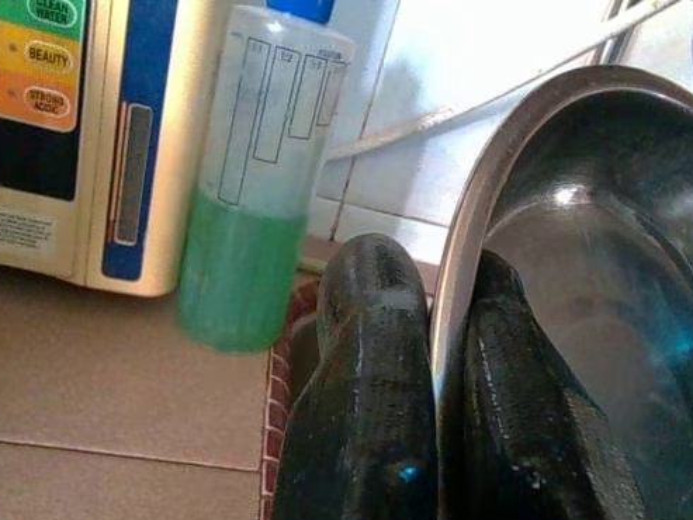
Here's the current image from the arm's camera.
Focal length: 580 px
(1) Based on this photo, what's the distance between pixel (634,114) and pixel (619,134), in millimeters?
Solution: 7 millimetres
(2) Which sits further from the lens, pixel (634,114) or pixel (548,23)?
Solution: pixel (548,23)
(3) Between pixel (194,384) and pixel (665,332), which is nearer the lens?
Solution: pixel (665,332)
(4) What distance is pixel (645,353) from the camera at, in millimeters?
Solution: 162 millimetres
(5) Give me the depth of pixel (619,134). Give it in millimeters.
Solution: 145 millimetres
(6) Tell me the distance between the camera and pixel (598,148). Give it in millimeters.
Solution: 147 millimetres
